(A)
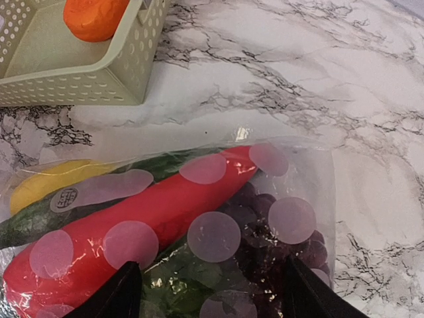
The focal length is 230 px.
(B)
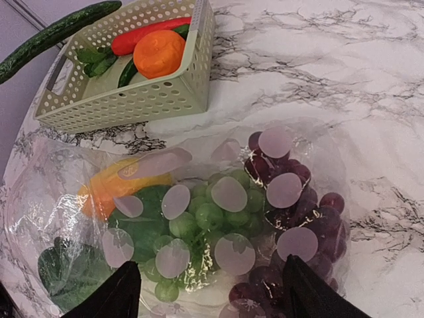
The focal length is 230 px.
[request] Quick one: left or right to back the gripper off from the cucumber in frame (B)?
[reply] right
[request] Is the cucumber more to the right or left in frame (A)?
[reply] left
